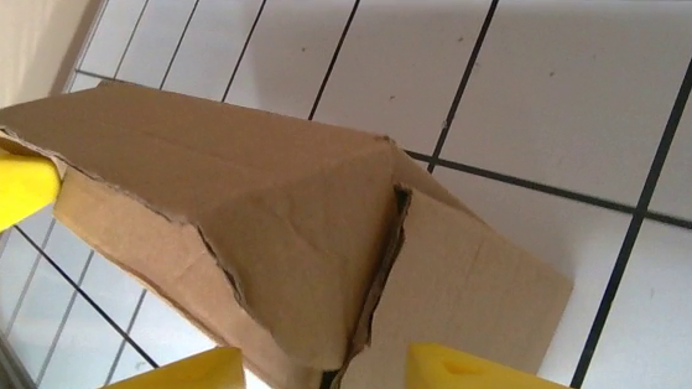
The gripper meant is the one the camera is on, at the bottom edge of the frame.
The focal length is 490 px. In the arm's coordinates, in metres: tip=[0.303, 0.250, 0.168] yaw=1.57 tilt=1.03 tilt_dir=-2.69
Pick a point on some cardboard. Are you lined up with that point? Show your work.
Cardboard: pixel (207, 185)
Where the gripper would land if lowered vertically: (340, 373)
Gap right in the picture ~ -0.010 m
Gap up in the picture ~ 0.033 m
Picture right, in the arm's axes = (cos(yaw), sin(yaw)) = (cos(1.57), sin(1.57)) = (0.001, 1.000)
Picture up, in the arm's axes = (-sin(yaw), cos(yaw)) = (-1.000, 0.001)
Move = gap right * picture right + gap up * picture up = -0.010 * (0.001, 1.000) + 0.033 * (-1.000, 0.001) = (-0.033, -0.010) m
Goal = tip + move = (0.303, 0.250) + (-0.033, -0.010) = (0.270, 0.240) m
Distance to move = sqrt((-0.033)**2 + (-0.010)**2) = 0.034 m
Lined up (within 0.02 m)? 0.034 >= 0.02, so no
